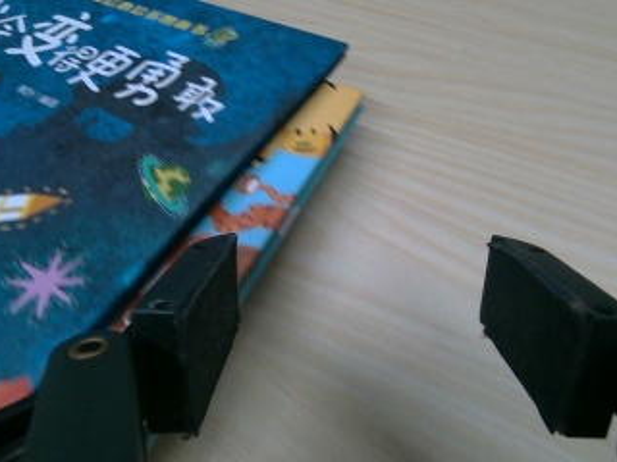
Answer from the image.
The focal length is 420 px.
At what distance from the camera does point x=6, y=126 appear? 0.159 m
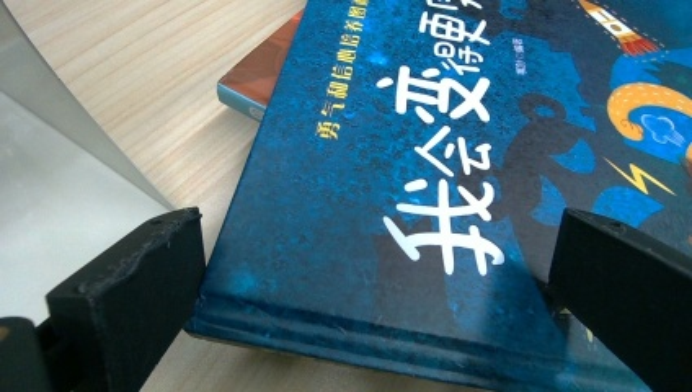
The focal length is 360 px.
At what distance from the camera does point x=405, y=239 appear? 0.089 m
